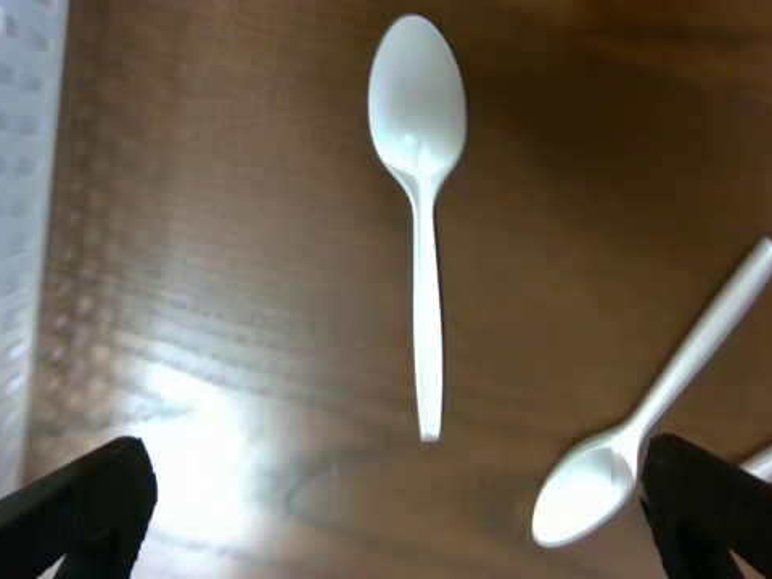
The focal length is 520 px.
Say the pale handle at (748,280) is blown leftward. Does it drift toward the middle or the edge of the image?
The middle
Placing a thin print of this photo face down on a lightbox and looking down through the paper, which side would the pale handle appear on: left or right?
Left
